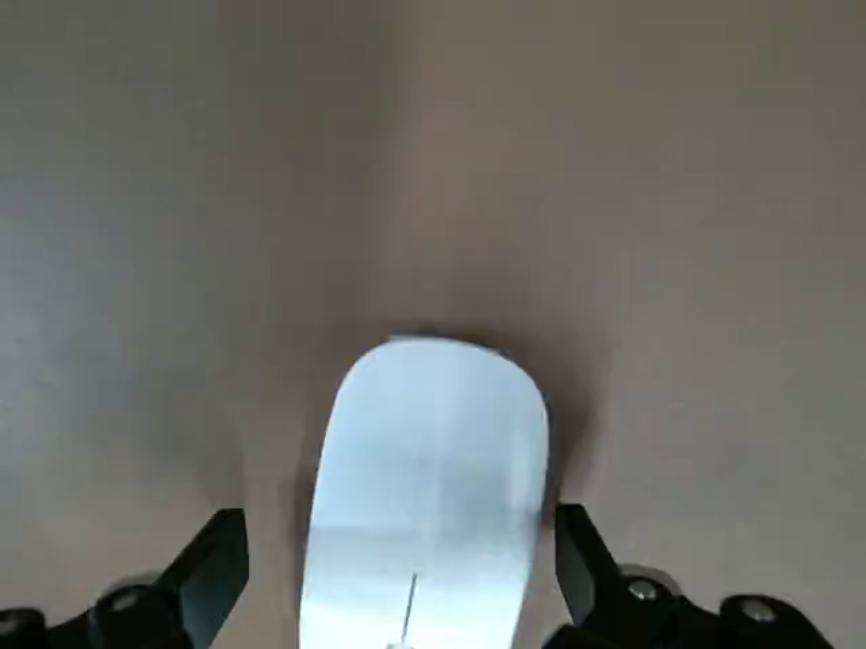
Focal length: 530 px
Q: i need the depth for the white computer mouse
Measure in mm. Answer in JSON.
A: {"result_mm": 132}
